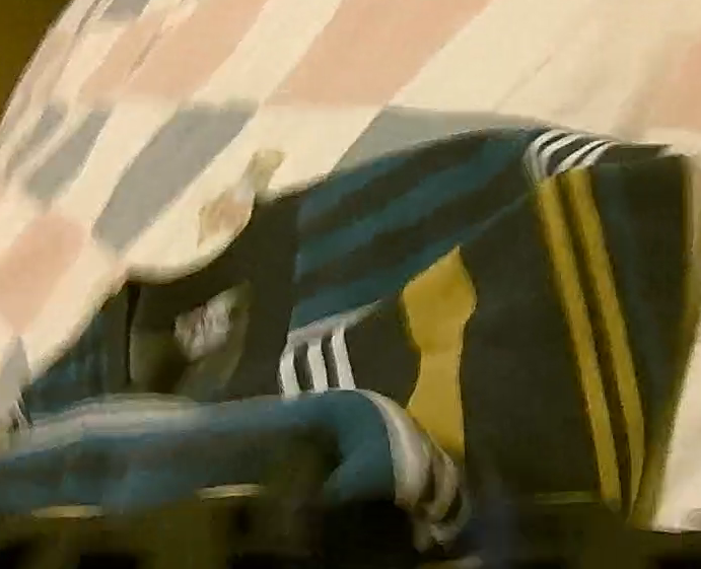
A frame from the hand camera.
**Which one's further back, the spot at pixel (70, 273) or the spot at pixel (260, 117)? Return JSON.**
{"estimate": "spot at pixel (70, 273)"}

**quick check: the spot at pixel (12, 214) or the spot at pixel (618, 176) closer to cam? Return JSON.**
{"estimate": "spot at pixel (618, 176)"}

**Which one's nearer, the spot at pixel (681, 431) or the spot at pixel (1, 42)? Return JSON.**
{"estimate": "spot at pixel (681, 431)"}

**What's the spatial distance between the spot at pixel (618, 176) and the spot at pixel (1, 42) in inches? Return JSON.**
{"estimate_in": 95.6}

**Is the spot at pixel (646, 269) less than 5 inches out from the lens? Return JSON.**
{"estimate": false}

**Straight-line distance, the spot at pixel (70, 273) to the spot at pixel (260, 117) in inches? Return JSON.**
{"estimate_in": 10.0}

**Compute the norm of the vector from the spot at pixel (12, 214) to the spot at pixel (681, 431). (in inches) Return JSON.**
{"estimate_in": 30.0}

